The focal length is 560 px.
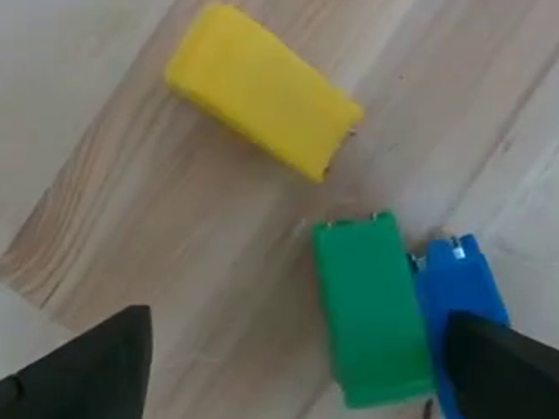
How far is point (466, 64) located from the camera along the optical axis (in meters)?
0.130

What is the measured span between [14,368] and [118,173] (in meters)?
0.050

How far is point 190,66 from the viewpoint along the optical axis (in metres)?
0.105

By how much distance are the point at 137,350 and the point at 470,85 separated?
9.2cm

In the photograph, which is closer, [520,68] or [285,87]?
[285,87]

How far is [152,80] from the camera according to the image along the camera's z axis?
0.405 ft

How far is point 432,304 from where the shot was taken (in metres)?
0.112

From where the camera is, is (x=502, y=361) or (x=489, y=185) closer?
(x=502, y=361)

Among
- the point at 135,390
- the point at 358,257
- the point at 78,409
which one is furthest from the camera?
the point at 358,257

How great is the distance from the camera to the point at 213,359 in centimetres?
12.7

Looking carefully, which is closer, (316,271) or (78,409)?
(78,409)

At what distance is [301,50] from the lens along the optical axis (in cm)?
12.6

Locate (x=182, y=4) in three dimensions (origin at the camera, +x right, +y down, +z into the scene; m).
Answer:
(-0.021, -0.045, 0.123)

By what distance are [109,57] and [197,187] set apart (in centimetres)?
3.4

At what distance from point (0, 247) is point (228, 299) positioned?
0.052 m

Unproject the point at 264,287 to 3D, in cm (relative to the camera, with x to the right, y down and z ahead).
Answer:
(-0.3, 1.8, 12.7)

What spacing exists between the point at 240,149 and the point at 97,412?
67 mm

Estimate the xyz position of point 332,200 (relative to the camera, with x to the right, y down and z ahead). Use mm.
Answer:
(12, -2, 128)

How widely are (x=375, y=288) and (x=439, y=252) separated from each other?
17mm

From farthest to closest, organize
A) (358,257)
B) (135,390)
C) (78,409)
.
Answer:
1. (358,257)
2. (135,390)
3. (78,409)

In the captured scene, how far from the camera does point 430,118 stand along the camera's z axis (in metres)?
0.129

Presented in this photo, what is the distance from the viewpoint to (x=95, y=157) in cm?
12.3

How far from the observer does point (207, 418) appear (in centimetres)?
12.7
